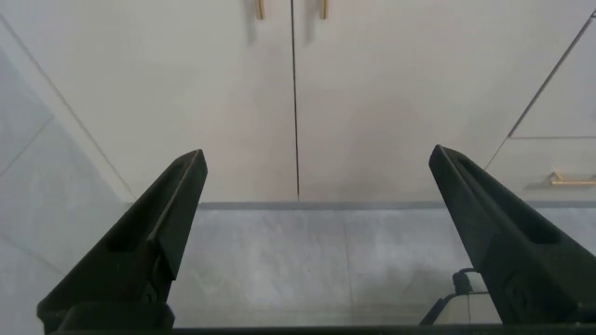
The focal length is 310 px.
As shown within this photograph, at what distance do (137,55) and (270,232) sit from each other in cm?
49.6

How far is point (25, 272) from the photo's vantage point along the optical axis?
465mm

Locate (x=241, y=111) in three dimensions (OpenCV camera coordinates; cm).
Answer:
(-9.0, -10.0, 51.0)

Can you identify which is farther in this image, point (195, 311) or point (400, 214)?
point (400, 214)

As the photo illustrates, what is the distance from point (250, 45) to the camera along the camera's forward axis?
42.3 cm

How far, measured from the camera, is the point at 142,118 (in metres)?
0.518

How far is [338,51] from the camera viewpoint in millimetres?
432

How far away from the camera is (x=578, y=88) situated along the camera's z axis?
48.9 centimetres

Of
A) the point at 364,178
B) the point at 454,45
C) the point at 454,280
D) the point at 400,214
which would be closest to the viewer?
the point at 454,45

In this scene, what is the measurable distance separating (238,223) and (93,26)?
1.714ft

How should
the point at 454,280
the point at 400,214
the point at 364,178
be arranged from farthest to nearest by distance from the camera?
the point at 400,214 > the point at 364,178 > the point at 454,280

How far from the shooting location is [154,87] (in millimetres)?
472

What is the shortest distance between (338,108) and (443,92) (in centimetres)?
17.2

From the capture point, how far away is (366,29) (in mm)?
408

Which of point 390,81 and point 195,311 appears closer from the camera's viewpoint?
point 390,81

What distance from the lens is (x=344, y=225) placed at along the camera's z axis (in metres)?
0.786

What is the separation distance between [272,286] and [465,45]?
1.941ft

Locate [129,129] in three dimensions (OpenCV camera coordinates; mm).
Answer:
(-292, -72, 535)

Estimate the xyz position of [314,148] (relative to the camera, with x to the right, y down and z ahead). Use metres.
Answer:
(0.037, -0.043, 0.582)

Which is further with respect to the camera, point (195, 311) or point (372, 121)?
point (195, 311)

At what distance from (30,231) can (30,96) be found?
21.0cm

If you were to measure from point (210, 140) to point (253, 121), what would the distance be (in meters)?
0.094

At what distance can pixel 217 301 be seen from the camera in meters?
0.667
